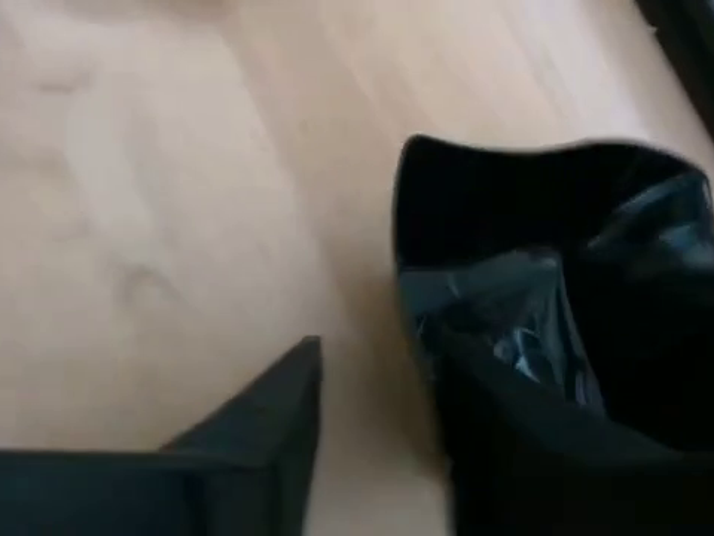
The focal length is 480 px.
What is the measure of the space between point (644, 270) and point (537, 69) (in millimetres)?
83

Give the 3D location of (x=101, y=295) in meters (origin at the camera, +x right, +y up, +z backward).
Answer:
(-0.056, -0.006, -0.103)

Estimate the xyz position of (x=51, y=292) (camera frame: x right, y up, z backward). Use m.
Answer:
(-0.066, -0.005, -0.099)

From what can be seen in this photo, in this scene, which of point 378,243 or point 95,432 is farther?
point 378,243

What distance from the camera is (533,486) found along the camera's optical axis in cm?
6.5

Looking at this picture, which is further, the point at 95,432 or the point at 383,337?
the point at 383,337

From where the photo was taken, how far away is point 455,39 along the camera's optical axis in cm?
16.5

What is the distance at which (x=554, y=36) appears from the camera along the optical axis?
0.18m

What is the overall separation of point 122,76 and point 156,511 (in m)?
0.12

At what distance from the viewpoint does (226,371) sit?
0.356 feet

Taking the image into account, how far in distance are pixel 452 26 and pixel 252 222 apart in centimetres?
10.3

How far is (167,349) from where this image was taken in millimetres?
105

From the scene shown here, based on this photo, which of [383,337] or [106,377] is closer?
[106,377]

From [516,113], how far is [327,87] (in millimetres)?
67

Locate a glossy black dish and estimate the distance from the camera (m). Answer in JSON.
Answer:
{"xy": [564, 300], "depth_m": 0.143}

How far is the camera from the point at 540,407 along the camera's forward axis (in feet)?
0.23

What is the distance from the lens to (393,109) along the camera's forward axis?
0.15 m

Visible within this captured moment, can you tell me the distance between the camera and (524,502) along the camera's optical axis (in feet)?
0.22
